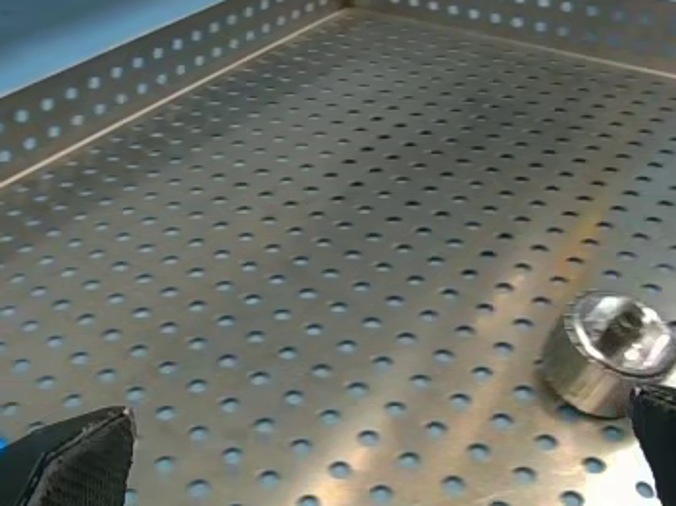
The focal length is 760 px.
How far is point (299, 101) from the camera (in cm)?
46.2
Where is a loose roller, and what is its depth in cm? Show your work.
Pixel: (611, 354)
Edges: (559, 399), (650, 308)
Size in pixels = sqrt((650 - 559)**2 + (399 - 308)**2) = 129 px
Physical size ~ 4.6 cm
Distance from the camera = focal length * physical size / size in pixels = 760 * 4.6 / 129 = 27.1 cm
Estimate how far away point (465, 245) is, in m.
0.338
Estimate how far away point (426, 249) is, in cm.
33.8
